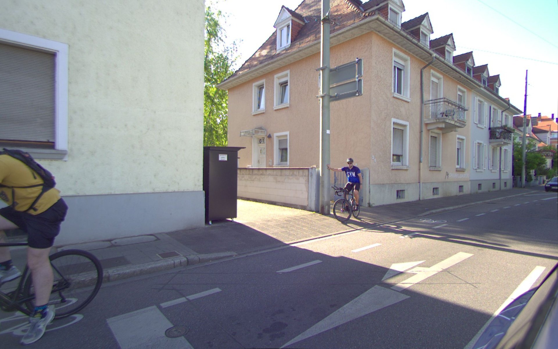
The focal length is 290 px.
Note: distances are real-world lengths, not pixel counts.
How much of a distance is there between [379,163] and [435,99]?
24.2ft

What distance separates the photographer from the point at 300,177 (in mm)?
10477

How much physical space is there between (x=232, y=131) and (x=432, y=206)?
13.5 metres

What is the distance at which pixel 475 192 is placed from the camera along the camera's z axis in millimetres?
20086

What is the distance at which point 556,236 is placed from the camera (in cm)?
691

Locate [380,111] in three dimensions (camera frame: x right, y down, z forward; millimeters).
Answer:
(4585, -2502, 12547)

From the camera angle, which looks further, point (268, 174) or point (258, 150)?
point (258, 150)

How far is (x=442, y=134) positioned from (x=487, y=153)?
8.71 metres

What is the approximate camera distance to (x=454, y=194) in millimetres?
18093

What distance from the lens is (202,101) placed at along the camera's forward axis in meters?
7.18

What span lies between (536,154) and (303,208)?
3291 cm

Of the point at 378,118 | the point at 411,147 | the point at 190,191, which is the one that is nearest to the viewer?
the point at 190,191

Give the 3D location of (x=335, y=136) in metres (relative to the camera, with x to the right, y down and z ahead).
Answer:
(2.84, -1.58, 13.57)

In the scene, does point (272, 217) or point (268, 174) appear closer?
point (272, 217)

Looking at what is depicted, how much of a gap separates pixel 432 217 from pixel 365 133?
417cm

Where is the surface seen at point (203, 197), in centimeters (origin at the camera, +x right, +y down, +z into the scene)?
(-179, 62, 715)

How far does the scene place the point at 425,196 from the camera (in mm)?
15355

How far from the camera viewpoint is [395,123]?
1370cm

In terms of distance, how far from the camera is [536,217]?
9.92m

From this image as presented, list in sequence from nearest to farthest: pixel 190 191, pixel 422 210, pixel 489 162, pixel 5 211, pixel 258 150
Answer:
pixel 5 211, pixel 190 191, pixel 422 210, pixel 258 150, pixel 489 162

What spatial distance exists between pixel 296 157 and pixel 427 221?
767cm

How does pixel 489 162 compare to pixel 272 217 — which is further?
pixel 489 162

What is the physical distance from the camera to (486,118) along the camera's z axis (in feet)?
73.2
